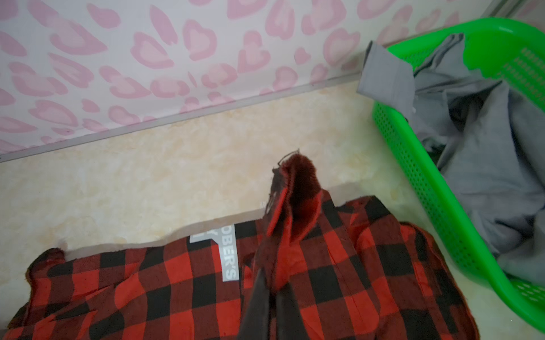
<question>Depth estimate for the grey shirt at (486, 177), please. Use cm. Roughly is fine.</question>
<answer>27 centimetres</answer>
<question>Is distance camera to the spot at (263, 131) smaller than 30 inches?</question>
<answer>Yes</answer>
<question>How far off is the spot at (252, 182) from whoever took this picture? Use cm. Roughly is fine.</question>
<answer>35 centimetres</answer>
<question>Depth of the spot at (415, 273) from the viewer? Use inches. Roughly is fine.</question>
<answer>10 inches</answer>
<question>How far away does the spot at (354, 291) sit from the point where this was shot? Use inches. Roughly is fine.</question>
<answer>10 inches</answer>
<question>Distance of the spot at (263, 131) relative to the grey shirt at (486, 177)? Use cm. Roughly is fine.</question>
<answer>35 centimetres</answer>
